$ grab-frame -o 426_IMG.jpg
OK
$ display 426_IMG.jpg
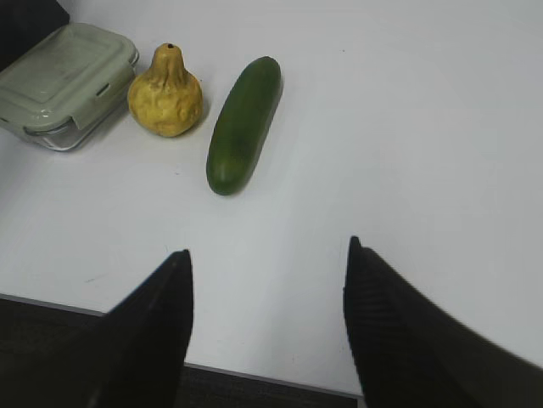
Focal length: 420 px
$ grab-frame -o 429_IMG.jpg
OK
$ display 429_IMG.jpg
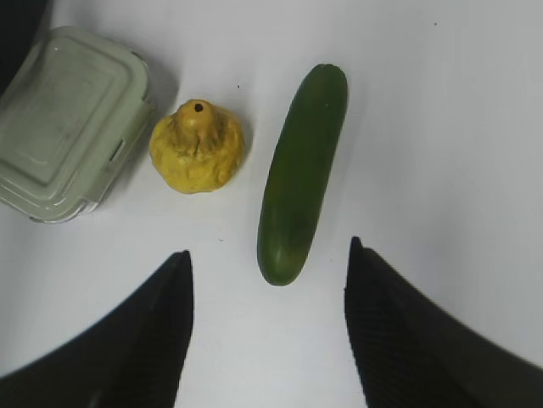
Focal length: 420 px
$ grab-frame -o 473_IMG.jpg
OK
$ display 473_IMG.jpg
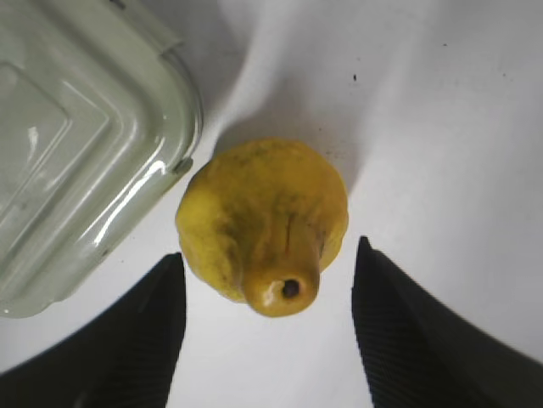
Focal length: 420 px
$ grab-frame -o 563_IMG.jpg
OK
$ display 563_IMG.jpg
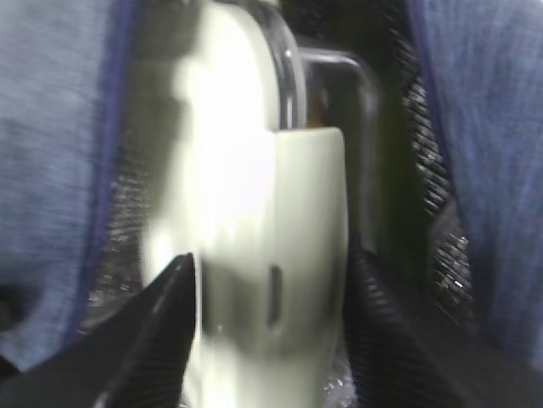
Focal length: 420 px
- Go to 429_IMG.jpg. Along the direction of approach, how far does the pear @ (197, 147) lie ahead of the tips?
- About 17.8 cm, forward only.
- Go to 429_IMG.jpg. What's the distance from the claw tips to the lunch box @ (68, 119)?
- 25.0 cm, roughly.
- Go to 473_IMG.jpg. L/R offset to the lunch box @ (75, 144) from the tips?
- Roughly 6.6 cm left.
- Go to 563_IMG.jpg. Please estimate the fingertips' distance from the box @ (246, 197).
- 3.1 cm from the fingertips.
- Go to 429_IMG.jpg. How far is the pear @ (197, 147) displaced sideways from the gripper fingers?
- Just about 4.7 cm left.
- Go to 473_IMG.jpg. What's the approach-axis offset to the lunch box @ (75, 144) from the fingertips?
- Close to 3.9 cm.
